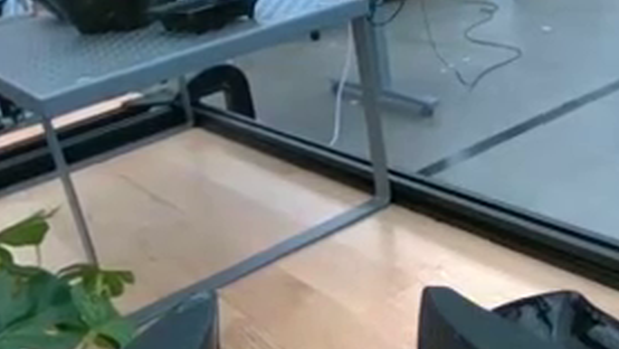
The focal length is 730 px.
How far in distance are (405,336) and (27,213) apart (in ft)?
1.28

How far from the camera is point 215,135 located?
2.470 feet

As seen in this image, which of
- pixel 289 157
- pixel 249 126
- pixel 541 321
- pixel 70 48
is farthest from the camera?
pixel 249 126

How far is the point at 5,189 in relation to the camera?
69.3cm

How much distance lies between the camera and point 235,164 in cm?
67.1

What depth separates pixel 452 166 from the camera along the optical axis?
267.2 cm

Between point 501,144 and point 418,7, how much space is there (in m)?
2.29

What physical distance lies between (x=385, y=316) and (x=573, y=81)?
3.11 metres

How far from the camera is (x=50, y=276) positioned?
12.30 inches

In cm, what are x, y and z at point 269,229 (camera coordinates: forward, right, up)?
(54.0, -3.1, -4.1)

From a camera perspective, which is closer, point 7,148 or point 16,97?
point 16,97

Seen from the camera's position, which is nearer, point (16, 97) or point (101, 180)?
point (16, 97)

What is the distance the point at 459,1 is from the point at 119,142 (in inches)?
172.96

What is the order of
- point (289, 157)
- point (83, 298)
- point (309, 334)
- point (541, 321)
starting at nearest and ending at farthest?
1. point (83, 298)
2. point (541, 321)
3. point (309, 334)
4. point (289, 157)

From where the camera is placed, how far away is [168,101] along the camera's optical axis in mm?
809

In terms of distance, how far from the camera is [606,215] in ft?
7.24

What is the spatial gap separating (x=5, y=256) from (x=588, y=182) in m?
2.34

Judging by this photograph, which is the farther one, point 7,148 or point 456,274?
point 7,148

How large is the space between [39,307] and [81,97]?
5.37 inches

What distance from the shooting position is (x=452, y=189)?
52.3cm

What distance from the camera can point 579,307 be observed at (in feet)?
1.16

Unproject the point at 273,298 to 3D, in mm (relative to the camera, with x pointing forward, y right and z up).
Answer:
(451, -23, -78)

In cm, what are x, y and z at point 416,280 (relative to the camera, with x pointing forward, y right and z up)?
(44.9, 6.4, -6.5)
